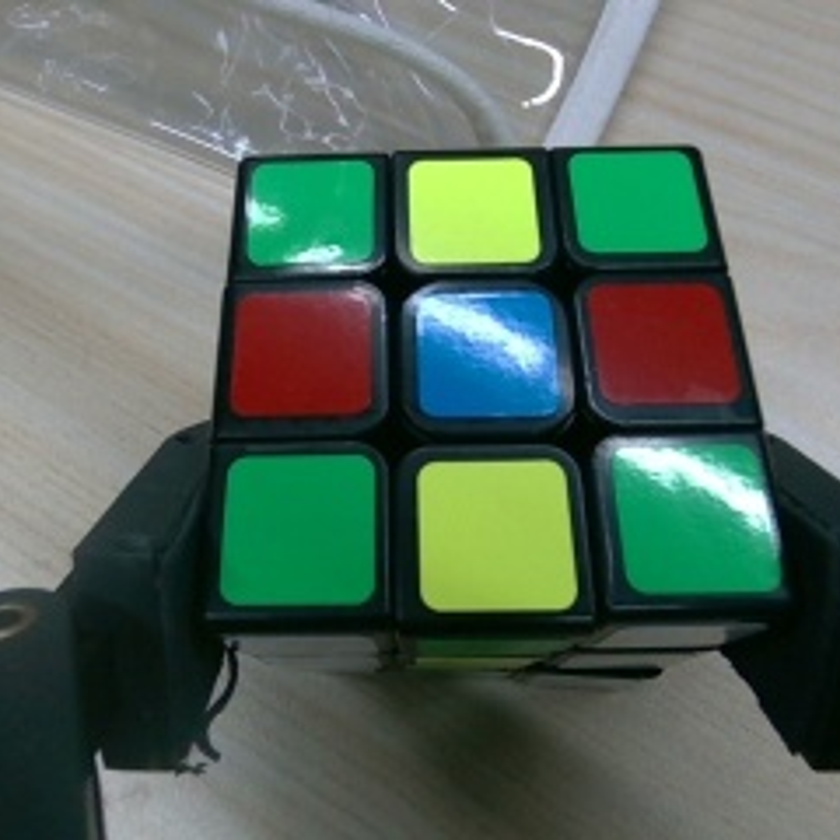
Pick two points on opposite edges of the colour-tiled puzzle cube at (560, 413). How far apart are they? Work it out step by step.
Actual span: about 4.9 cm
Opposite edges: (215, 413), (757, 413)
Span in pixels = 757 - 215 = 542 px
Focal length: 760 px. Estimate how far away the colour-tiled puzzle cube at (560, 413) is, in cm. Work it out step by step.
Distance from the camera = focal length * actual span / span in pixels = 760 * 4.9 / 542 = 6.9 cm
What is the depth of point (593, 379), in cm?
6.9
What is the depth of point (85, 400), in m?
0.142
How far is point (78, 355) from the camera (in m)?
0.146
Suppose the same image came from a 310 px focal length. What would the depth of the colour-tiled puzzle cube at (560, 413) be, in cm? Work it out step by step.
Distance from the camera = focal length * actual span / span in pixels = 310 * 4.9 / 542 = 2.8 cm
